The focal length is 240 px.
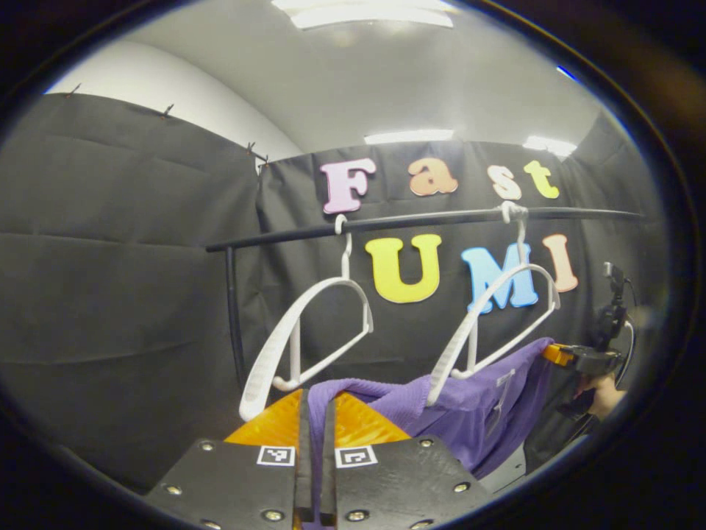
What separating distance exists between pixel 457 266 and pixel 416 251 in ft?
0.593

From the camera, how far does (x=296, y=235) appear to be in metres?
0.331

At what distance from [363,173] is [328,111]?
189.2cm

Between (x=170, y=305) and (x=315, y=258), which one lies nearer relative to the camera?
(x=170, y=305)

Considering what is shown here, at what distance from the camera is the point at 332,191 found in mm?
1116

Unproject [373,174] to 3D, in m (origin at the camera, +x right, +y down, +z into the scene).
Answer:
(0.114, -0.503, 1.078)

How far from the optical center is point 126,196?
463 mm

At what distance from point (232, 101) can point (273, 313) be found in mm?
2054

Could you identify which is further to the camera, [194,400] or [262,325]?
[262,325]

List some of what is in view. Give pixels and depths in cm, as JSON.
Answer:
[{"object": "rail post", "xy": [233, 316], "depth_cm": 39.7}]

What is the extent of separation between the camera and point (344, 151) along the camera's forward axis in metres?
1.144

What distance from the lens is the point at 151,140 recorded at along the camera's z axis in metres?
0.551

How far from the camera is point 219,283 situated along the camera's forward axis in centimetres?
82.3

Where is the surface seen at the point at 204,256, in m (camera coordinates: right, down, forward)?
(-0.571, -0.040, 0.782)

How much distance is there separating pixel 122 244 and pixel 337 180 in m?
1.000

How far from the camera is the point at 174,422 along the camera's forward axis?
437mm

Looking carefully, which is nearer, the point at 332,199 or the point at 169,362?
the point at 169,362

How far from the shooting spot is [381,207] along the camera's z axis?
3.388ft
